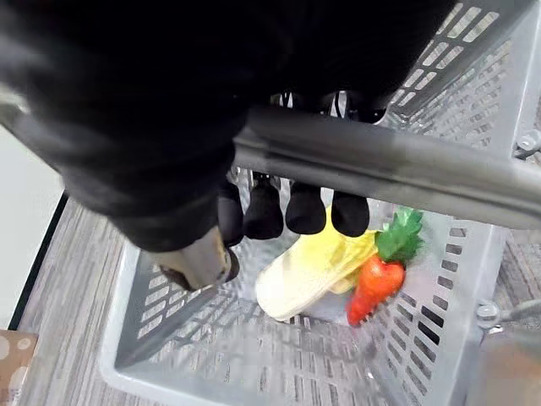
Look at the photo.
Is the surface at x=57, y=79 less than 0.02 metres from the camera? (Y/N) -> N
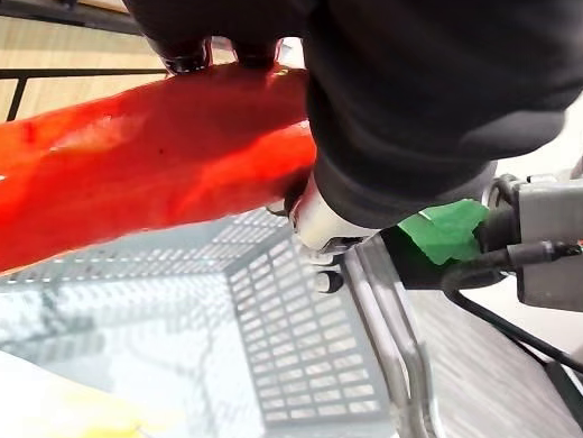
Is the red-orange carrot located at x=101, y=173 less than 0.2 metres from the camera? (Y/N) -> Y
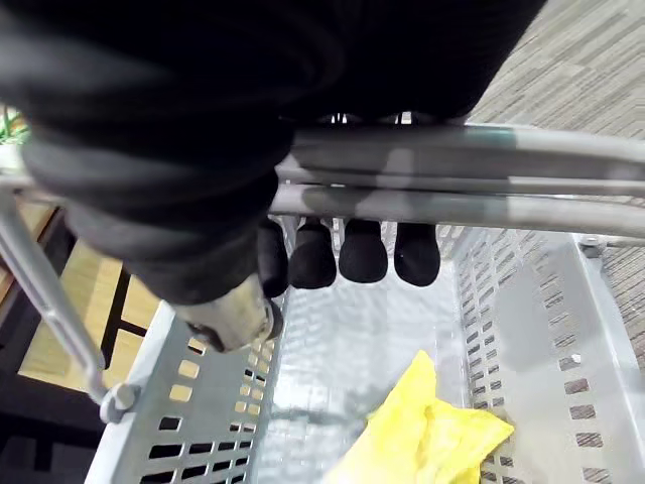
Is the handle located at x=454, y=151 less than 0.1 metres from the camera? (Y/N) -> Y
